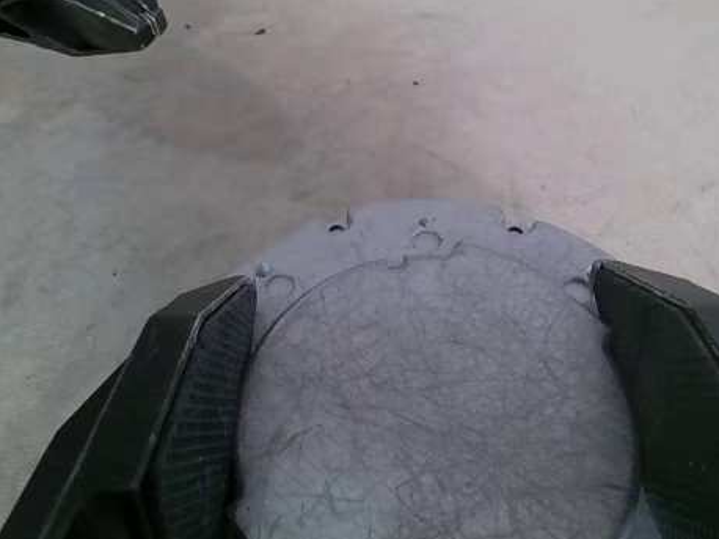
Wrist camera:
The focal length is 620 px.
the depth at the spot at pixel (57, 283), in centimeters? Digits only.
10.9
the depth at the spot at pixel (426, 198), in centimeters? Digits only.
11.1
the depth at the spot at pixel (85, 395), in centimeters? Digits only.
9.0
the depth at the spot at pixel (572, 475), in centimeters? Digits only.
7.8
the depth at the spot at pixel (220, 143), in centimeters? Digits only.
13.0
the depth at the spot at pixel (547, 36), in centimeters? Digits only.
15.6
